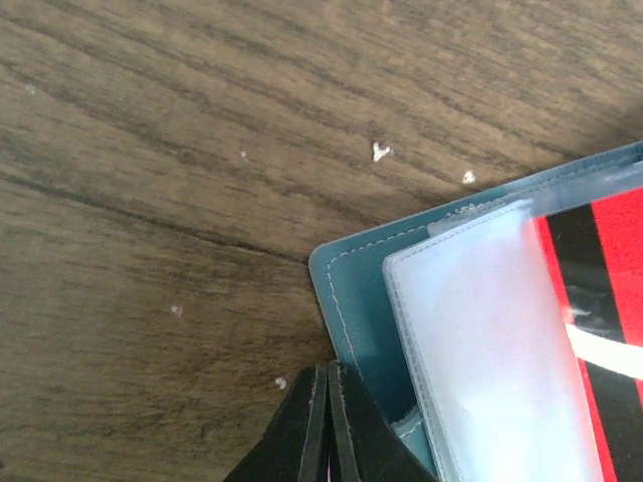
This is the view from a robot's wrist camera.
[request] After a vertical flip of this frame, where would the red VIP card located at column 593, row 241 appear: left or right?
[reply] right
[request] Between the red VIP card located at column 593, row 241 and the image centre, which has the larger pixel x-coordinate, the object or the centre?
[reply] the object
